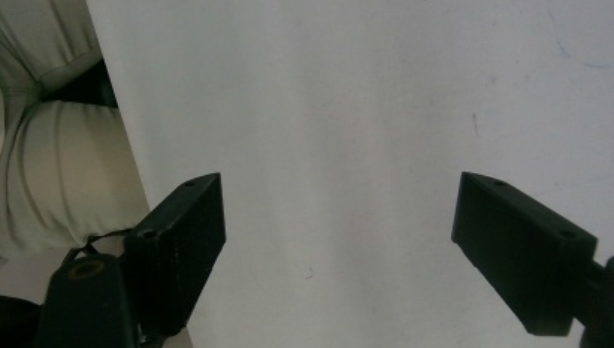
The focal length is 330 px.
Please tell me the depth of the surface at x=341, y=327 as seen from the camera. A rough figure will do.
24 centimeters
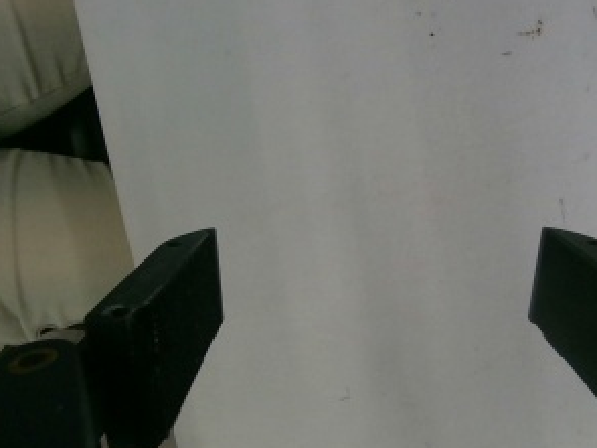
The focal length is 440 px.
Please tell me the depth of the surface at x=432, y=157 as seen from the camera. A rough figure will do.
23 centimeters
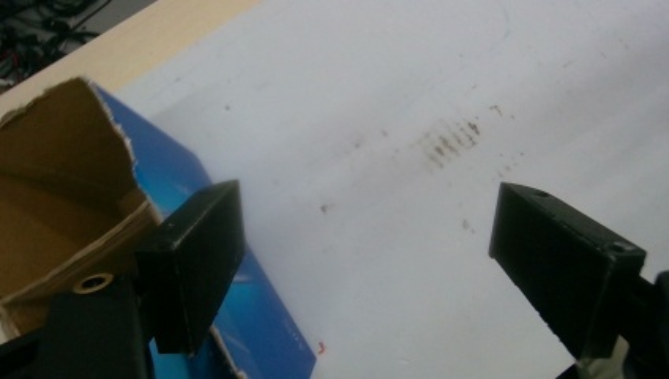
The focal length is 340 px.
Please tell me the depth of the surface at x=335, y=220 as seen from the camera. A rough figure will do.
35 centimeters
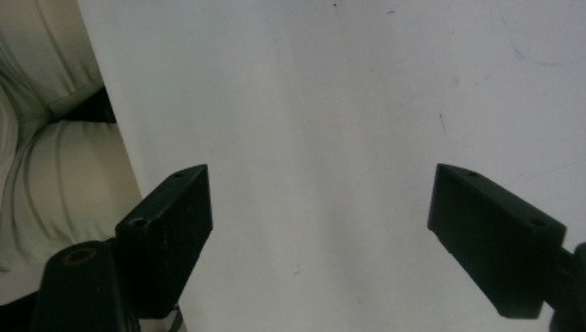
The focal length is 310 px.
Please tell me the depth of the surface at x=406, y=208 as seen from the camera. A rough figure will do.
23 centimeters
